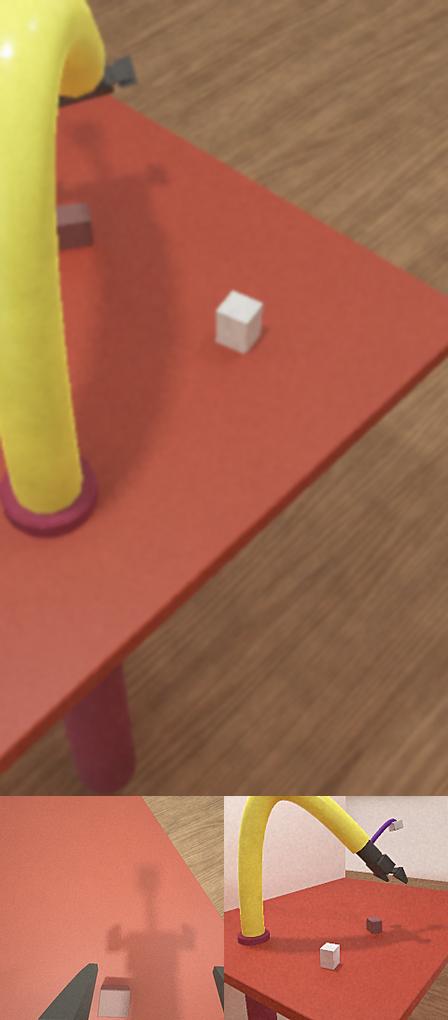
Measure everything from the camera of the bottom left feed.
What's the range from the camera to point (x=190, y=899)? Reply in plain English.
=> I'd estimate 30.9 cm.
need distance point (x=114, y=897) to the block at (x=114, y=1001)
Reply in plain English.
=> Estimated: 16.1 cm.
Which is further off, point (x=79, y=804) or the block at (x=114, y=1001)? Reply in plain English.
=> Point (x=79, y=804) is further away.
